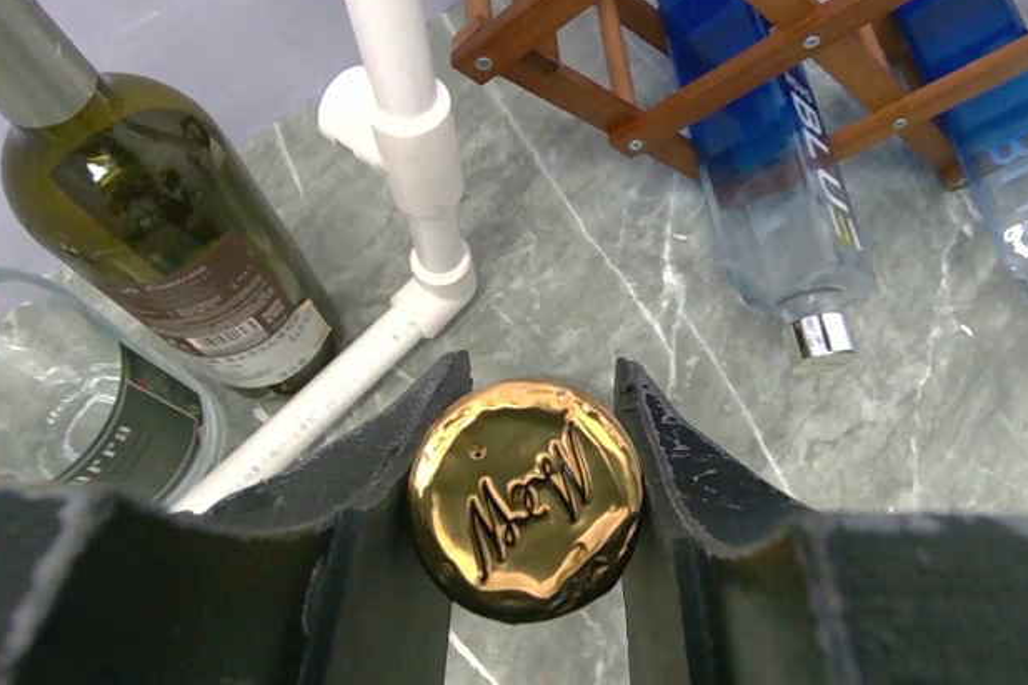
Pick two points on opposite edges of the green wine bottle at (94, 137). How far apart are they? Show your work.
Actual span ~ 6.4 cm
Opposite edges: (20, 223), (146, 78)
Apparent span = sqrt((146 - 20)**2 + (223 - 78)**2) = 192 px
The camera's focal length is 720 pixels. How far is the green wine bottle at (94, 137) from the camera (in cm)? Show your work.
Depth = focal length * actual span / apparent span = 720 * 6.4 / 192 = 24.0 cm
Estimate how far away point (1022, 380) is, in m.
0.43
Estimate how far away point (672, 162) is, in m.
0.43
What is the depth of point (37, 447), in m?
0.27
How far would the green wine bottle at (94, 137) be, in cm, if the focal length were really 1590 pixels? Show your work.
Depth = focal length * actual span / apparent span = 1590 * 6.4 / 192 = 53.0 cm
